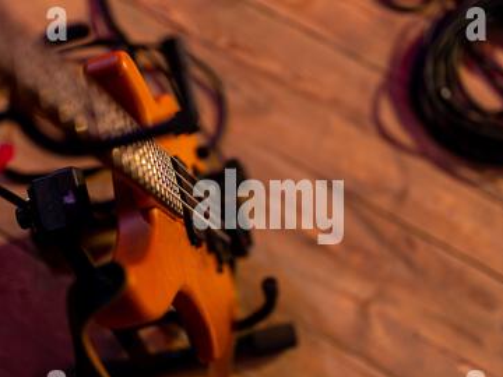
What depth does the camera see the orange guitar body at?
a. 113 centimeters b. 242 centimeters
a.

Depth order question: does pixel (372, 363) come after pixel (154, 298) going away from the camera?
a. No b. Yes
b.

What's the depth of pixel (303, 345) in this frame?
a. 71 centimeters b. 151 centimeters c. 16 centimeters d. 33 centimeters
b.

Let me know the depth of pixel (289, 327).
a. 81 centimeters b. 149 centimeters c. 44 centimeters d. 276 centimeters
b.

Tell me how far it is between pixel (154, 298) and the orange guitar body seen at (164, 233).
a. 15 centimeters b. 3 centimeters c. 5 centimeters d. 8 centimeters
d.

